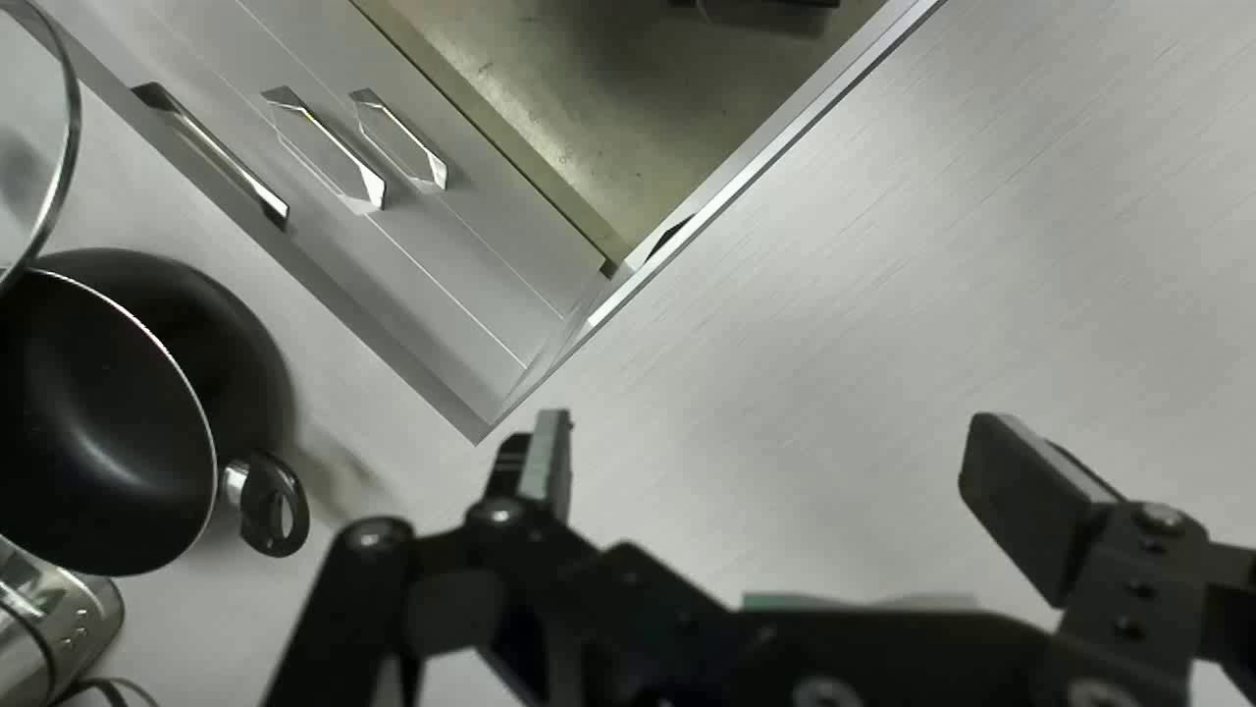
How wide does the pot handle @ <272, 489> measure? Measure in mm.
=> 51 mm
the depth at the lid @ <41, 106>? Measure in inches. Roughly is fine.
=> 21 in
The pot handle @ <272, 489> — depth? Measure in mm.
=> 528 mm
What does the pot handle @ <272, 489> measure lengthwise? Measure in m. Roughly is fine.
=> 0.08 m
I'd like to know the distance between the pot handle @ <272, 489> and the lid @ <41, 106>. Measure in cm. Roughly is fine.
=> 34 cm
